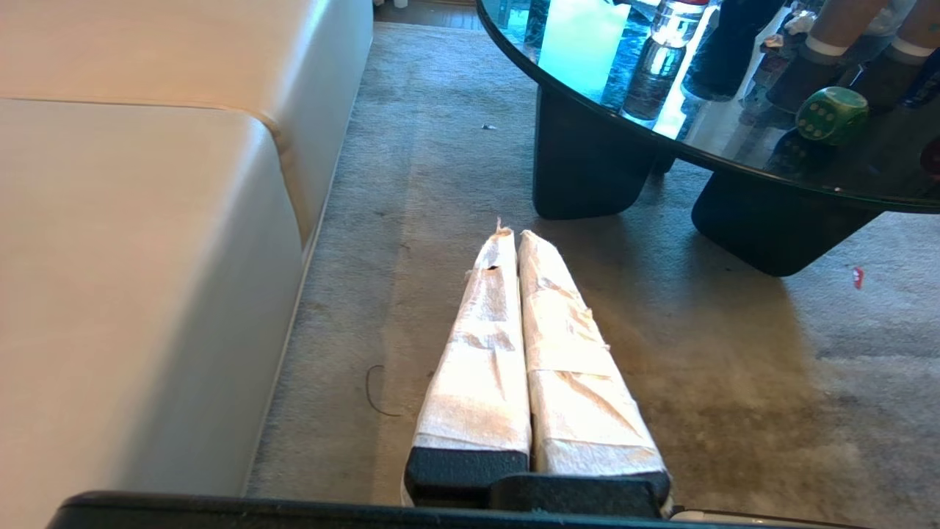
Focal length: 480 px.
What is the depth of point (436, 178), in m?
1.136
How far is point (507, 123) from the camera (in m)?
1.302
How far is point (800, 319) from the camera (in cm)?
94.6
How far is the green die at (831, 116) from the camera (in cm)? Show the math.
Actual span ≈ 6.7 cm
Edges: (818, 143), (846, 88)
Span in pixels = √((846 − 818)² + (143 − 88)²) = 62 px
Depth = focal length × actual span / span in pixels = 480 × 6.7 / 62 = 51.9 cm
